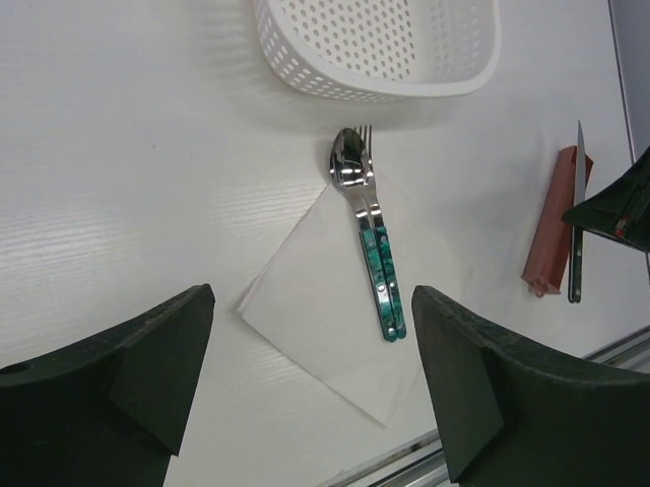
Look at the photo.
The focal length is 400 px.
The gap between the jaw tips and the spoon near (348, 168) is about 24.2 cm.
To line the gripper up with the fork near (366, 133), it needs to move 4.6 cm to the right.
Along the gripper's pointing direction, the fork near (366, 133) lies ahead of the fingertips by 26.4 cm.
